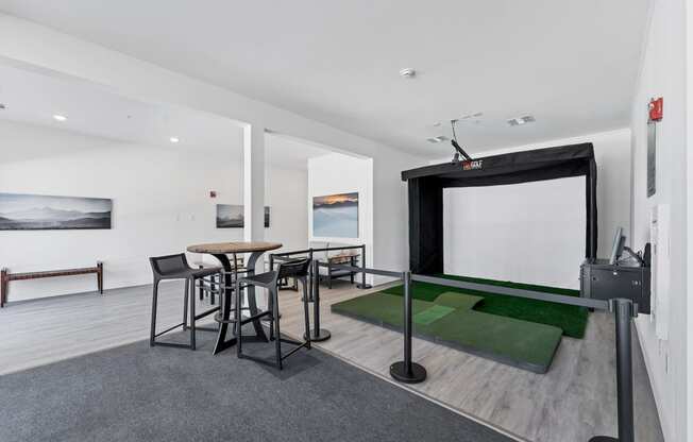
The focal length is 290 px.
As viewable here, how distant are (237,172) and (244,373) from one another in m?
6.05

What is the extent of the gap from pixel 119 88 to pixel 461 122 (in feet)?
15.1

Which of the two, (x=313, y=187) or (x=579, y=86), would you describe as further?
(x=313, y=187)

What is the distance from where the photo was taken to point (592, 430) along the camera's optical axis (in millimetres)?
1829

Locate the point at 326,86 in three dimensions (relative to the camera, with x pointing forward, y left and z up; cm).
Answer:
(360, 24, 165)

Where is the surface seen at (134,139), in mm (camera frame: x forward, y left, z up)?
(5828, 4217, 1617)

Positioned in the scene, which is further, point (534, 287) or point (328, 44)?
point (534, 287)

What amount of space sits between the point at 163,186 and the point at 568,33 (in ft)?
23.5

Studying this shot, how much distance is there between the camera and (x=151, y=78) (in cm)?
307

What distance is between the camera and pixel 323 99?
3.97m

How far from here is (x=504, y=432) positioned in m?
1.82

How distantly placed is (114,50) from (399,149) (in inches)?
204

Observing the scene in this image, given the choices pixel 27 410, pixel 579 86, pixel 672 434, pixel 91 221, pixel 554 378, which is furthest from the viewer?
pixel 91 221

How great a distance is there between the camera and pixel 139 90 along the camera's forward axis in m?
2.99

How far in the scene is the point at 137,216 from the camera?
609 centimetres

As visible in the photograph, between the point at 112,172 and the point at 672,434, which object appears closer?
the point at 672,434

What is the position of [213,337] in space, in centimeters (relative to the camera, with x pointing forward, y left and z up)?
(328, 149, -130)

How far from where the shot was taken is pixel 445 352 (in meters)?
2.94

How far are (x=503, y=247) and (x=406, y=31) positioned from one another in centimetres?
544

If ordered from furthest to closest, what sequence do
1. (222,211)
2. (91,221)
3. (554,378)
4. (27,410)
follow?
(222,211) → (91,221) → (554,378) → (27,410)

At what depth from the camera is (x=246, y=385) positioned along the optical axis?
234 cm

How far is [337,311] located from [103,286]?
4.80 metres

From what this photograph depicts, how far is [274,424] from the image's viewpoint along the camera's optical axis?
1896 mm
